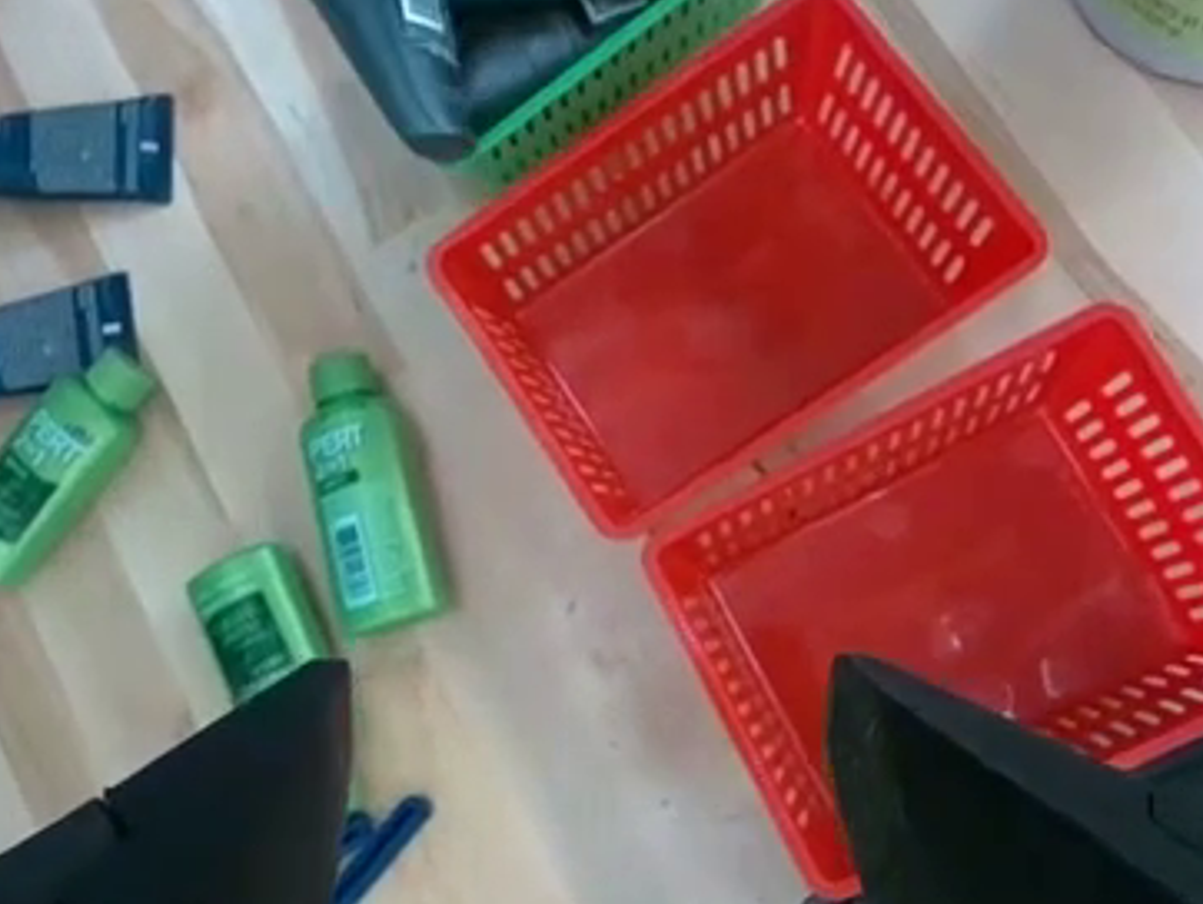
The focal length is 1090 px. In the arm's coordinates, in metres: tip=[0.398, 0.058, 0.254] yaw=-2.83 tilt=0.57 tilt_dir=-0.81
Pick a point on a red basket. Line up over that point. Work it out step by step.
Red basket: at (775, 224)
Spot straight below the gripper: (746, 705)
Gap right in the image ≈ 0.013 m
Gap up in the image ≈ 0.165 m
Image right, in the arm's axes = (cos(yaw), sin(yaw)) = (cos(-2.83), sin(-2.83)) = (-0.952, -0.307)
Image up, in the arm's axes = (-sin(yaw), cos(yaw)) = (0.307, -0.952)
Move = gap right × image right + gap up × image up = 0.013 × (-0.952, -0.307) + 0.165 × (0.307, -0.952) = (0.038, -0.161) m
New position = tip + move = (0.398, 0.058) + (0.038, -0.161) = (0.436, -0.103) m
Distance to move = √(0.038² + (-0.161)²) = 0.165 m
Lined up before moving (within 0.02 m)? 0.165 ≥ 0.02, so no
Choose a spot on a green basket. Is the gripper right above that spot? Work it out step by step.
Green basket: at (709, 1)
Spot straight below the gripper: (746, 705)
Gap right in the image ≈ -0.004 m
Gap up in the image ≈ 0.222 m
Image right, in the arm's axes = (cos(yaw), sin(yaw)) = (cos(-2.83), sin(-2.83)) = (-0.952, -0.307)
Image up, in the arm's axes = (-sin(yaw), cos(yaw)) = (0.307, -0.952)
Move = gap right × image right + gap up × image up = -0.004 × (-0.952, -0.307) + 0.222 × (0.307, -0.952) = (0.072, -0.210) m
New position = tip + move = (0.398, 0.058) + (0.072, -0.210) = (0.470, -0.152) m
Distance to move = √(0.072² + (-0.210)²) = 0.222 m
Lined up (within 0.02 m)? 0.222 ≥ 0.02, so no
